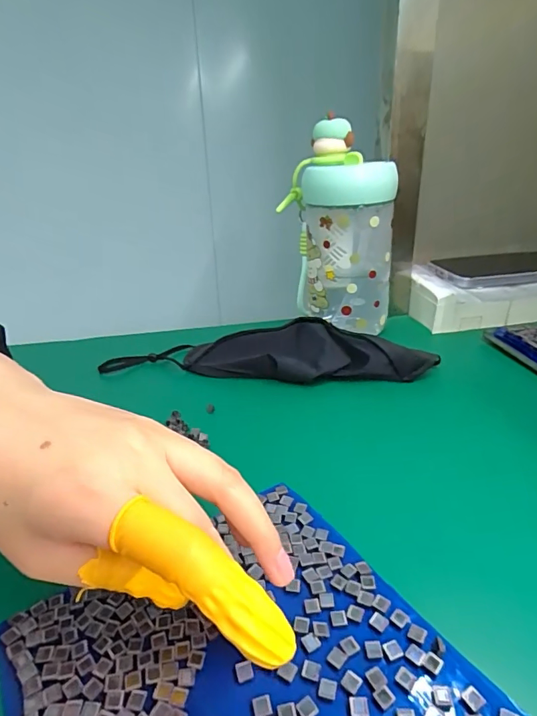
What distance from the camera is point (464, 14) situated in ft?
1.373

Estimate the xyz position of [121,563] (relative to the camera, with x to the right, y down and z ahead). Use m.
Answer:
(-0.054, 0.076, 0.161)

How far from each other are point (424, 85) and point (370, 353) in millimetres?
246

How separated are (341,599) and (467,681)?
5.2 cm

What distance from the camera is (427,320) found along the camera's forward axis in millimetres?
452

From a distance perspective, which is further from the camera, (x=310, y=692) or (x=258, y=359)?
(x=258, y=359)

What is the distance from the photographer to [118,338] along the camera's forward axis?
0.468 m

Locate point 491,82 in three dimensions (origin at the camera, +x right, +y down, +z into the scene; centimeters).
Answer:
(27.3, -33.8, 53.6)

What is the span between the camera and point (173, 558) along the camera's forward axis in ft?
0.440

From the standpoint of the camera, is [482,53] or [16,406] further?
[482,53]

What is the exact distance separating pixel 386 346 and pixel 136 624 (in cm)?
25.5

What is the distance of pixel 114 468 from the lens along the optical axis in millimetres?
153

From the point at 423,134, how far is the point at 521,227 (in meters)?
0.178

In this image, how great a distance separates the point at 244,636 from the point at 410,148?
423mm

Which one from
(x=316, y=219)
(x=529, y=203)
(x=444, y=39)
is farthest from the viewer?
(x=529, y=203)

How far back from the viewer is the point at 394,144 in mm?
407

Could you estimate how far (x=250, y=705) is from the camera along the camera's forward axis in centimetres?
15.5

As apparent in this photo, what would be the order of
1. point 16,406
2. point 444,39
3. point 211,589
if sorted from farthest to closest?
point 444,39 → point 16,406 → point 211,589

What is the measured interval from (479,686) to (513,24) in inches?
23.71

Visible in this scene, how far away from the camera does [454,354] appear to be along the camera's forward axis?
43.0 centimetres

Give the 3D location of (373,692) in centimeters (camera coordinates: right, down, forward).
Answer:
(3.8, 11.9, 15.6)

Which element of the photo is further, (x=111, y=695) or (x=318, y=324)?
(x=318, y=324)

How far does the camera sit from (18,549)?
160 millimetres
